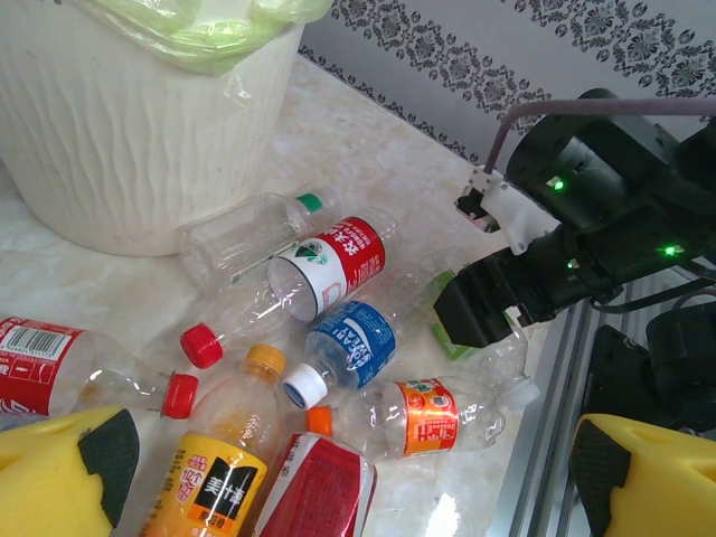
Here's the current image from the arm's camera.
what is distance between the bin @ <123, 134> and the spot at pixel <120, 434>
approximately 9.2 inches
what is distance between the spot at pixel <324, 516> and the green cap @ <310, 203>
approximately 10.6 inches
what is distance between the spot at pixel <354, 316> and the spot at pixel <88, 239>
approximately 9.1 inches
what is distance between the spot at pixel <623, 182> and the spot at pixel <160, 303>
approximately 13.7 inches
